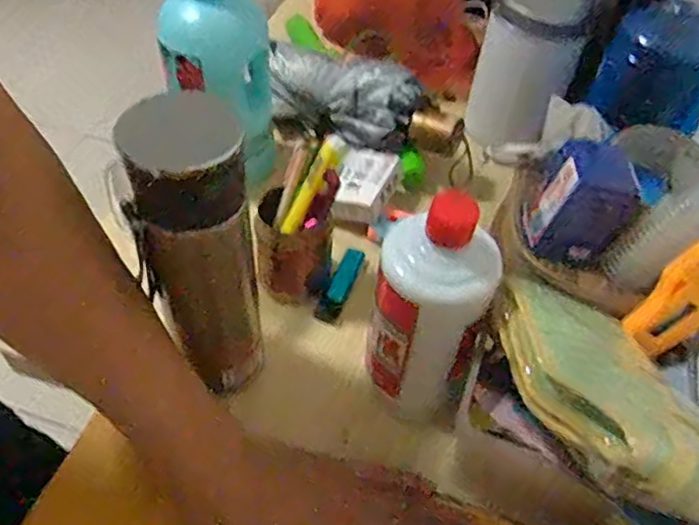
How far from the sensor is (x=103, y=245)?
0.354 meters

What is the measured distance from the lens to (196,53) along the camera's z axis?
50.7 centimetres

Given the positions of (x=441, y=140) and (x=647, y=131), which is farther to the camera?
(x=441, y=140)

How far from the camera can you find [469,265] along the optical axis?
376 millimetres

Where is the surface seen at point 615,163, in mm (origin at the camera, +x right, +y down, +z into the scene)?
(184, -68, 421)

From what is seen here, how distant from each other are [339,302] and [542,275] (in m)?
0.179

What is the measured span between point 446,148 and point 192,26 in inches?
10.46

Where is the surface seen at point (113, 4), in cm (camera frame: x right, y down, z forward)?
(-20.7, -22.6, 53.2)

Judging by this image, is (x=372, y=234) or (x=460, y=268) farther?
(x=372, y=234)

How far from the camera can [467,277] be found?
368 mm

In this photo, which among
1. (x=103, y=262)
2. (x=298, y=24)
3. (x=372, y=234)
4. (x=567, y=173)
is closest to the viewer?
(x=103, y=262)

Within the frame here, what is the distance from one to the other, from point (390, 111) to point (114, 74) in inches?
10.20

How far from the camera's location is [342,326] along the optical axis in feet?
1.719

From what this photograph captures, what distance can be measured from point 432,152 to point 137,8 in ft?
1.001

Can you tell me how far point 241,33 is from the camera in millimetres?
497

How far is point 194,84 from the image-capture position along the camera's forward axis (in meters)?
0.515

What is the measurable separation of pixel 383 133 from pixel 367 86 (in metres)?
0.048

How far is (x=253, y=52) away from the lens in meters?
0.502

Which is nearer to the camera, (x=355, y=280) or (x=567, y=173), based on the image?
(x=567, y=173)

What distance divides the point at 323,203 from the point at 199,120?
0.501ft

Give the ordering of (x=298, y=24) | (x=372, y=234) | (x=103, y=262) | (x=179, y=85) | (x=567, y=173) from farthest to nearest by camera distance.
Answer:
(x=298, y=24)
(x=372, y=234)
(x=179, y=85)
(x=567, y=173)
(x=103, y=262)

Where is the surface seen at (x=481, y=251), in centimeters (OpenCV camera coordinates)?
(8.3, -0.7, 38.4)

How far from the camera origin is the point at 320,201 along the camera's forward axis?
1.493ft
